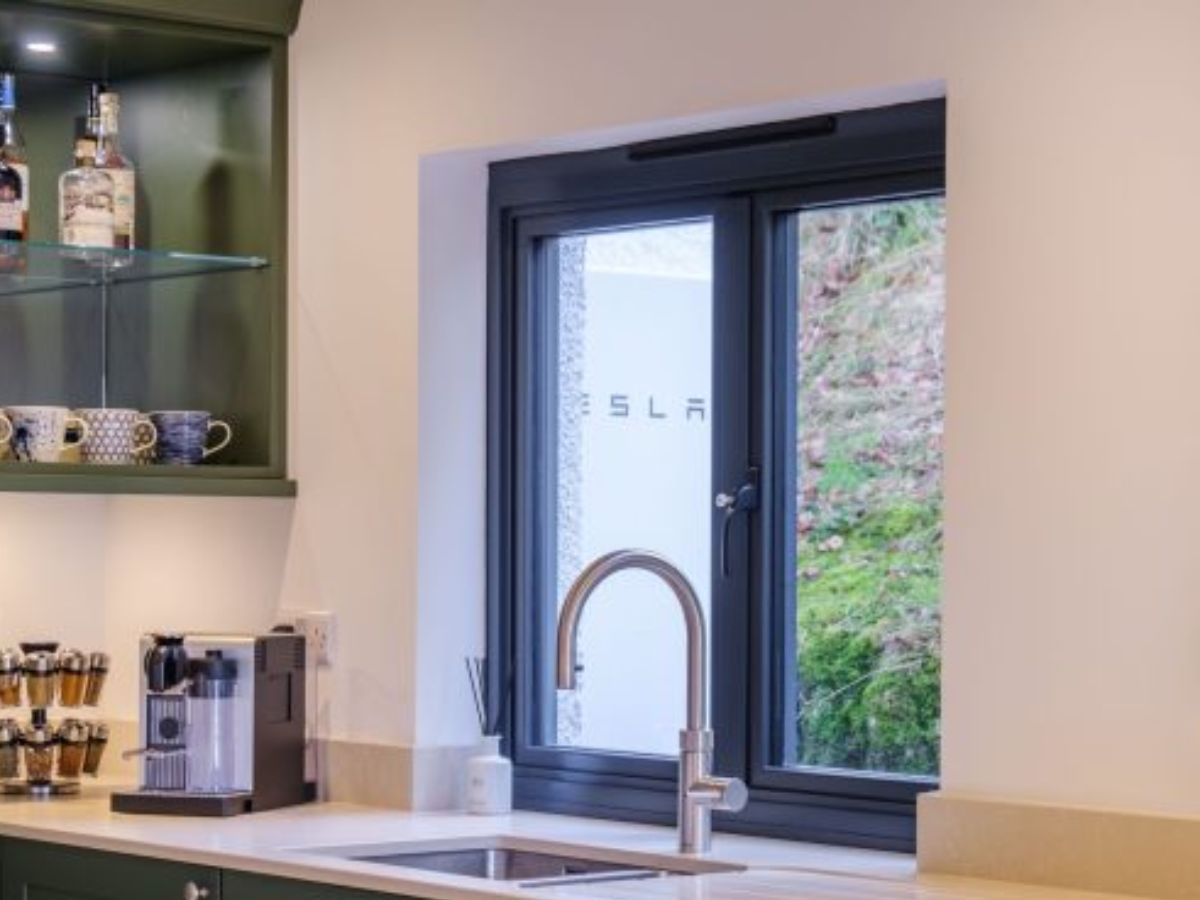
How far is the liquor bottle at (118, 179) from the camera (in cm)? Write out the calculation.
Opposite edges: (101, 89), (131, 249)
True span ≈ 27.0 cm
Apparent span = sqrt((131 - 101)^2 + (249 - 89)^2) = 163 px
Focal length ≈ 2540 px
Depth = focal length * true span / apparent span = 2540 * 27.0 / 163 = 420.7 cm
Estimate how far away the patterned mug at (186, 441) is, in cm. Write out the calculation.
Opposite edges: (153, 437), (234, 437)
True span ≈ 13.5 cm
Apparent span = 234 - 153 = 81 px
Depth = focal length * true span / apparent span = 2540 * 13.5 / 81 = 423.3 cm
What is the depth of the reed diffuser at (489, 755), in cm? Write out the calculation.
Opposite edges: (481, 656), (480, 815)
True span ≈ 25.2 cm
Apparent span = sqrt((481 - 480)^2 + (815 - 656)^2) = 159 px
Depth = focal length * true span / apparent span = 2540 * 25.2 / 159 = 402.6 cm
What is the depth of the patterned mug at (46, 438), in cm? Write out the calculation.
Opposite edges: (10, 434), (86, 434)
True span ≈ 12.4 cm
Apparent span = 86 - 10 = 76 px
Depth = focal length * true span / apparent span = 2540 * 12.4 / 76 = 414.4 cm
